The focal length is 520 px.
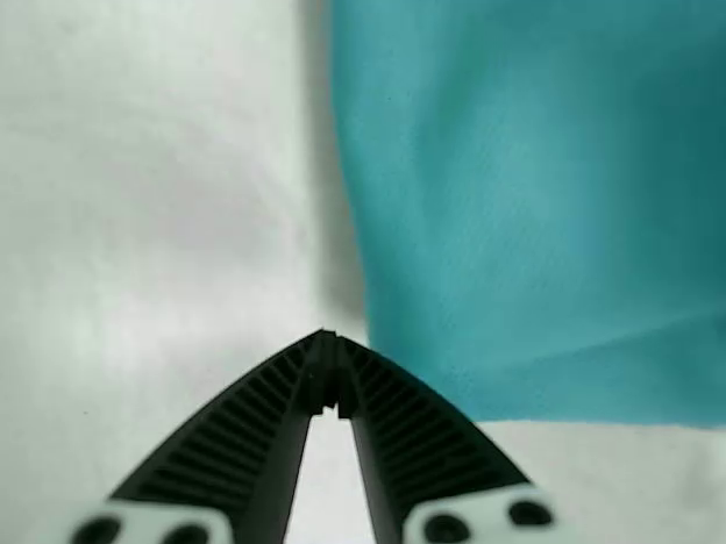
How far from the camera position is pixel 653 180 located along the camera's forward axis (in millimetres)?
150

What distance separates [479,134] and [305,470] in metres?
0.118

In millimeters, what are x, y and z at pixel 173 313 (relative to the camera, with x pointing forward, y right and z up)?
(158, -57, -12)

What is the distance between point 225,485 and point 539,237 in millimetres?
110

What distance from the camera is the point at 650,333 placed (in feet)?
0.524

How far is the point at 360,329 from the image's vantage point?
16.0cm

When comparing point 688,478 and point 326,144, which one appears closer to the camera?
point 326,144

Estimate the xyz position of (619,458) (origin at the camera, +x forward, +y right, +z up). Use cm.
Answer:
(17.2, 8.3, -6.1)

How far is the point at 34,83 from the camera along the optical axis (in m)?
0.141

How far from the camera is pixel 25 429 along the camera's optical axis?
0.550ft

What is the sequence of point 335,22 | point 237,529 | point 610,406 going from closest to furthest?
1. point 237,529
2. point 335,22
3. point 610,406

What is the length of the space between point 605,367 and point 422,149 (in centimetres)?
8.8

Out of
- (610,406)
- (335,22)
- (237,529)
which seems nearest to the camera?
(237,529)

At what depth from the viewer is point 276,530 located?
94mm

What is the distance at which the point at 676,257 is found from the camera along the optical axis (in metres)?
0.155

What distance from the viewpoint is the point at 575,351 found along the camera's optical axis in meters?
0.161

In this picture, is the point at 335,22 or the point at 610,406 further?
the point at 610,406

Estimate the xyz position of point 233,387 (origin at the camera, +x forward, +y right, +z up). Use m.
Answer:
(0.106, -0.026, -0.023)

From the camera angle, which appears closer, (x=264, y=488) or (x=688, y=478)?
(x=264, y=488)

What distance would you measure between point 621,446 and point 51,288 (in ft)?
0.601

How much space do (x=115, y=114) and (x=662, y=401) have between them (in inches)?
7.20

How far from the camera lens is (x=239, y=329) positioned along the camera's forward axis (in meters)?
0.159

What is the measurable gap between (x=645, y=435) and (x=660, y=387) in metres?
0.017
